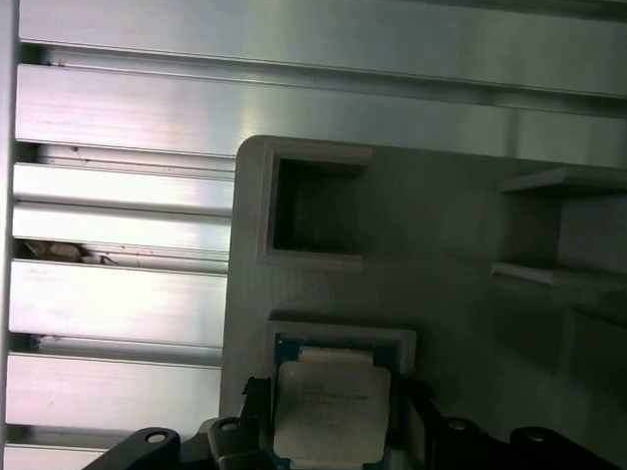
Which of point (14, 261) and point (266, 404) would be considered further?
point (14, 261)

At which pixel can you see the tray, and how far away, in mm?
(442,256), 162 mm

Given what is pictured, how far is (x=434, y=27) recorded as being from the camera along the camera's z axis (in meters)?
0.164

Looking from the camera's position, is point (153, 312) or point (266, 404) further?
point (153, 312)

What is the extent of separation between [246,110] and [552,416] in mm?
183

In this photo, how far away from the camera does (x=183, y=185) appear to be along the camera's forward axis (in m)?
0.164

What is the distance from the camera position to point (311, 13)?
162 mm

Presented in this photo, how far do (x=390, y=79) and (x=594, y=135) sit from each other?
0.296ft

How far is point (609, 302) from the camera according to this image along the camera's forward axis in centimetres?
16.5

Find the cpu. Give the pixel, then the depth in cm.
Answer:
(332, 401), 14.1 cm

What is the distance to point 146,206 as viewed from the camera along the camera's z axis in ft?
0.540

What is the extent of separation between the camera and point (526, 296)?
0.164m

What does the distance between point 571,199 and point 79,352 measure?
213mm

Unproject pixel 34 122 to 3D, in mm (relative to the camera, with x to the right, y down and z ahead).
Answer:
(-114, -46, 161)

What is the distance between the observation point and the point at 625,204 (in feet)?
0.454

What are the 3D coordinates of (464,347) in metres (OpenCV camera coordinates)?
(0.063, 0.047, 0.164)

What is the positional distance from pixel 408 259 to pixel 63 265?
144 mm

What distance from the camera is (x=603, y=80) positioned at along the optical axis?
0.167m
